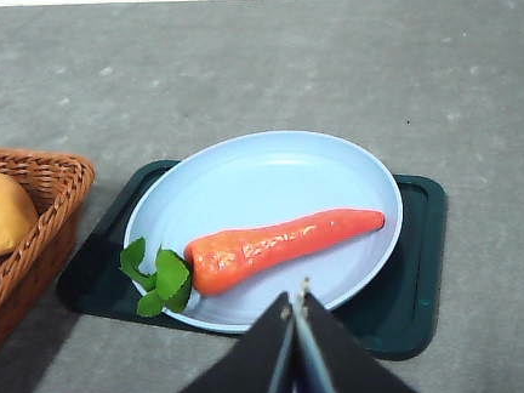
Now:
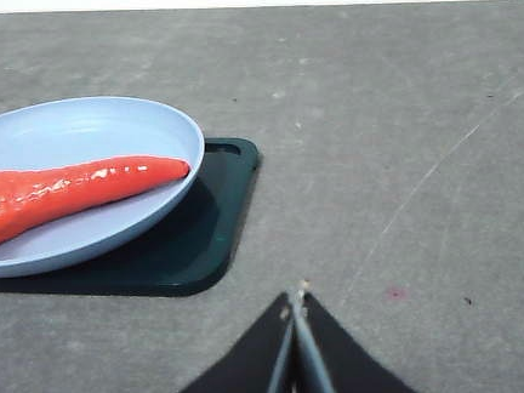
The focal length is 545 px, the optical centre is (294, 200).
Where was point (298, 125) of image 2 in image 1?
[480, 158]
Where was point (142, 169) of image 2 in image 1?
[345, 223]
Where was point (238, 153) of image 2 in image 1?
[425, 196]
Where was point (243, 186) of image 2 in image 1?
[436, 237]
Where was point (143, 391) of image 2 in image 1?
out of view
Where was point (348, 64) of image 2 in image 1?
out of view
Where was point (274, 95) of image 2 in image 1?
[449, 116]
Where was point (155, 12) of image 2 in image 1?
[310, 2]
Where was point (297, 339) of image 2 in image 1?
on the gripper
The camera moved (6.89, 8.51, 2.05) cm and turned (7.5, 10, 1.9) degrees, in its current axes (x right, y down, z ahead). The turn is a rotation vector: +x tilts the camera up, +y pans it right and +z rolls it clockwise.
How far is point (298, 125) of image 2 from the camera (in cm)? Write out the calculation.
Match in image 1: (480, 158)
Lens distortion: small
Corrected for the turn = (480, 158) rotated by (-7.5, -10, -1.9) degrees = (378, 226)
Parallax in y = 226 - 125 = 101 px
Pixels from centre = 226 - 200 = 26 px
Depth = (focal length * move down - pixels from centre * move ahead) / parallax = (545 * 8.51 - 26 * 2.05) / 101 = (4637.95 - 53.3) / 101 = 4584.65 / 101 = 45.4 cm
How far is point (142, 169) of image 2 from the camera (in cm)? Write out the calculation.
Match in image 1: (345, 223)
Lens distortion: small
Corrected for the turn = (345, 223) rotated by (-7.5, -10, -1.9) degrees = (252, 295)
Parallax in y = 295 - 169 = 126 px
Pixels from centre = 295 - 200 = 95 px
Depth = (focal length * move down - pixels from centre * move ahead) / parallax = (545 * 8.51 - 95 * 2.05) / 126 = (4637.95 - 194.75) / 126 = 4443.2 / 126 = 35.3 cm
